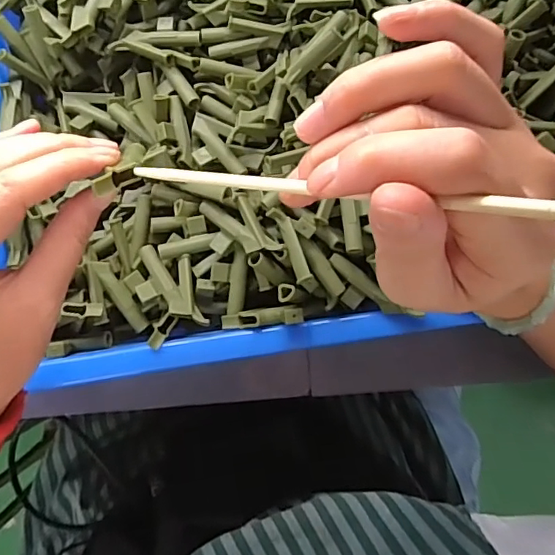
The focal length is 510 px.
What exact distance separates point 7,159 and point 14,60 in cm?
19.4

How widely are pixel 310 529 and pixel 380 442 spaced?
140 mm

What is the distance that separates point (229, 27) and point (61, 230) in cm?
20.2

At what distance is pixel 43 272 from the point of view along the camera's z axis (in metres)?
0.222

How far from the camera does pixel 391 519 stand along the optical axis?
1.272 feet

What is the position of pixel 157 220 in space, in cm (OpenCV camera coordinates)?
(-8.5, -4.5, 35.5)

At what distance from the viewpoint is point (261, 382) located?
1.378 feet

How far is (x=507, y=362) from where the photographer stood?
0.414 metres

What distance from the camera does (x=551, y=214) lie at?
12.6 centimetres

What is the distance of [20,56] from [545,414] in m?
0.624

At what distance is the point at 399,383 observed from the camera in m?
0.430

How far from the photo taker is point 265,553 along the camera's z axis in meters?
0.395

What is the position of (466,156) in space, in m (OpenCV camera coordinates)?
(0.050, -0.034, 0.133)

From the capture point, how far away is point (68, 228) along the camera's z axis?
0.225 metres

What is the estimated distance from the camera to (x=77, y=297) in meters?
0.337

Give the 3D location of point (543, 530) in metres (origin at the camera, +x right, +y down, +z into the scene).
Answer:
(0.161, 0.145, 0.360)
